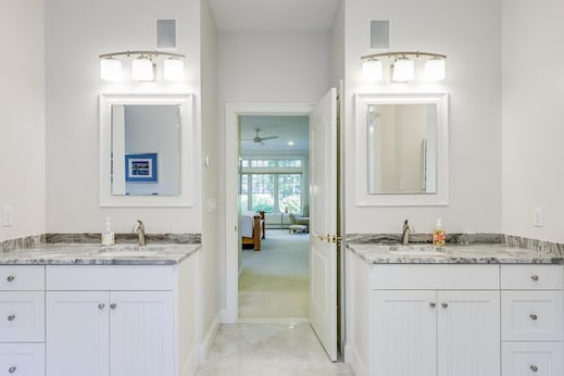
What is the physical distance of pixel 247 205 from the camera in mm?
12770

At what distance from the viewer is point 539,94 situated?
94.1 inches

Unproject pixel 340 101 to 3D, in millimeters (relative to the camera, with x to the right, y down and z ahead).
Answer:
(446, -657, 2875)

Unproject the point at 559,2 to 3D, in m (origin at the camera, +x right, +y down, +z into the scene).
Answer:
(1.62, -1.08, 2.24)

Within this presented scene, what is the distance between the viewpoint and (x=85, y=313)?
2.09m

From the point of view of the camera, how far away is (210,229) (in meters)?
3.11

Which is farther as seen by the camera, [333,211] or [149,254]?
[333,211]

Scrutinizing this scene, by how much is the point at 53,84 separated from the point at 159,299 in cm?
179

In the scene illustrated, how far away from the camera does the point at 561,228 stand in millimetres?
2199

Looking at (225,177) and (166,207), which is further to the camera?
(225,177)

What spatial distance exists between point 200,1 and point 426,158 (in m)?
2.01

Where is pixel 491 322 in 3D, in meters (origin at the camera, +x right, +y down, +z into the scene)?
(1.20, 0.77, 2.14)

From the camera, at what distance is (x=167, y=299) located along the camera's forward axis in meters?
2.11

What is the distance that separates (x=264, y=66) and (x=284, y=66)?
186mm

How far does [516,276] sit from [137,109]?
2.70 meters

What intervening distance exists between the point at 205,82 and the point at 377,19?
54.0 inches

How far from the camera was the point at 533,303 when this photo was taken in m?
2.15

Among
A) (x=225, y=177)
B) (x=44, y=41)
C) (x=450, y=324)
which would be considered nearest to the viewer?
(x=450, y=324)

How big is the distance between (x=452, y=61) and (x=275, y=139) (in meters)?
7.60

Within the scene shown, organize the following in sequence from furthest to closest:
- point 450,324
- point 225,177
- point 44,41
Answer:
point 225,177 > point 44,41 > point 450,324

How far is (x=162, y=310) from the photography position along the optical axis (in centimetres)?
210

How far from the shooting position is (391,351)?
2.16 meters

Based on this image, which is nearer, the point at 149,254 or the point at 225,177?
the point at 149,254
